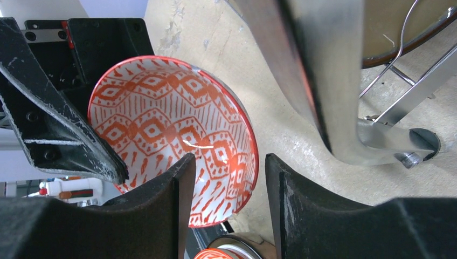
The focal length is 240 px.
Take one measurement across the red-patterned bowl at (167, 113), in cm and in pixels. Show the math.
Actual size ≈ 11.4 cm
Edge pixels: (91, 96), (256, 178)
Apparent size = √((256 - 91)² + (178 - 96)²) = 184 px
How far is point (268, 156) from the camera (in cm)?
14.2
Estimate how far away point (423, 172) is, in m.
0.163
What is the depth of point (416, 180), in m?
0.166
